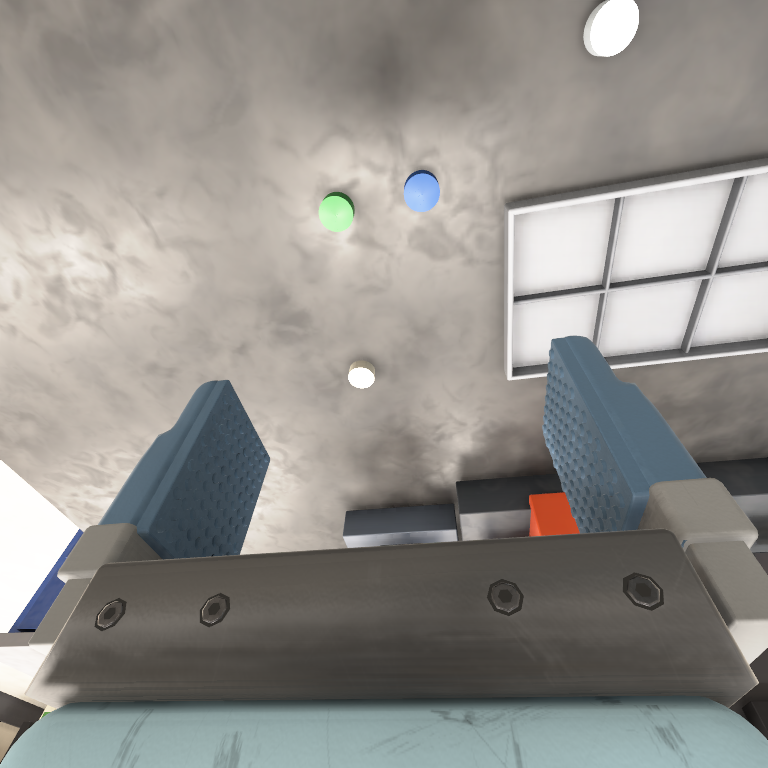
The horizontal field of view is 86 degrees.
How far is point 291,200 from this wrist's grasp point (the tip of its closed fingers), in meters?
0.247

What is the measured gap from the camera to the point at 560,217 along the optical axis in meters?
0.310

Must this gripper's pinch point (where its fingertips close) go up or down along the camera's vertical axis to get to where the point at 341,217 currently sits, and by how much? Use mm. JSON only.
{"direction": "up", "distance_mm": 132}

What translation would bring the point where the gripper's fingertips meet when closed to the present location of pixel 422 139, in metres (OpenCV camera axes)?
(0.024, -0.178, 0.154)

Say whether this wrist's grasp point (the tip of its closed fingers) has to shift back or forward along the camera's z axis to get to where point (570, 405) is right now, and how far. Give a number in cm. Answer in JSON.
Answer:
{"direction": "back", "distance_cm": 3.0}

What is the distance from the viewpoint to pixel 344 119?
28.0 centimetres

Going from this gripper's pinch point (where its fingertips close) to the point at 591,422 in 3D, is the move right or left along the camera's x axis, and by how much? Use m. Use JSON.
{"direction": "right", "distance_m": 0.043}

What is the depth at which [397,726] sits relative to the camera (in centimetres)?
4.8

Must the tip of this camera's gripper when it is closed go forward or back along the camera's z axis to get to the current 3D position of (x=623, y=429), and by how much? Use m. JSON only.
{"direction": "back", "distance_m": 0.048}

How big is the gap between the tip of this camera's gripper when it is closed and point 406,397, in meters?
0.305

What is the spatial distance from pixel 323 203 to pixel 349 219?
0.022 meters

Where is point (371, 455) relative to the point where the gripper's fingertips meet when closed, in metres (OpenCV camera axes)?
(-0.018, 0.079, 0.365)

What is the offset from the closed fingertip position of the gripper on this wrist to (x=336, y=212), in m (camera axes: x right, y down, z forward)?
(-0.038, -0.135, 0.174)

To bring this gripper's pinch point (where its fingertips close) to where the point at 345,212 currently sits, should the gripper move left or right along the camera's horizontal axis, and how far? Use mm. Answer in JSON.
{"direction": "left", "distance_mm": 31}

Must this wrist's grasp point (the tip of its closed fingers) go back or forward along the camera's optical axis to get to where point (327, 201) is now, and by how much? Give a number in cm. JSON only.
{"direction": "forward", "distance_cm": 17.1}

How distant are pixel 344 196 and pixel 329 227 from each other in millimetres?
25

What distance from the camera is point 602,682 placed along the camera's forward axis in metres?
0.048

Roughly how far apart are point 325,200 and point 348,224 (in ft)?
0.077

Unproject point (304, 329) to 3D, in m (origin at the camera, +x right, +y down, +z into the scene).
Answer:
(-0.075, -0.052, 0.387)

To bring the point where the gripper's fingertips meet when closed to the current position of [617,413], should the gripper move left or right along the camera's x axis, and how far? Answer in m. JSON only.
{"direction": "right", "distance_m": 0.047}
